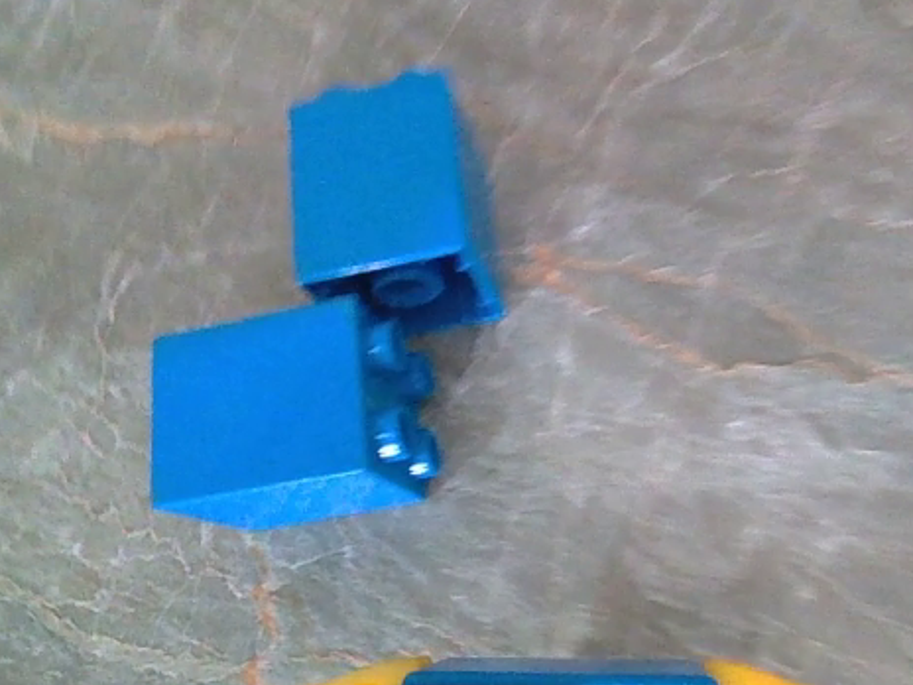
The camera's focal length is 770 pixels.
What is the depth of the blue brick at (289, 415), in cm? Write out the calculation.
True span ≈ 4.9 cm
Endpoints: (153, 439), (429, 392)
Apparent span = sqrt((429 - 153)^2 + (439 - 392)^2) = 280 px
Depth = focal length * true span / apparent span = 770 * 4.9 / 280 = 13.5 cm
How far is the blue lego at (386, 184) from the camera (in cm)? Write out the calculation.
True span ≈ 4.7 cm
Endpoints: (375, 87), (404, 330)
Apparent span = sqrt((404 - 375)^2 + (330 - 87)^2) = 245 px
Depth = focal length * true span / apparent span = 770 * 4.7 / 245 = 14.8 cm
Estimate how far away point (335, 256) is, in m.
0.136
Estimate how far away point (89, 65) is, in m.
0.198
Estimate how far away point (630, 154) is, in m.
0.169
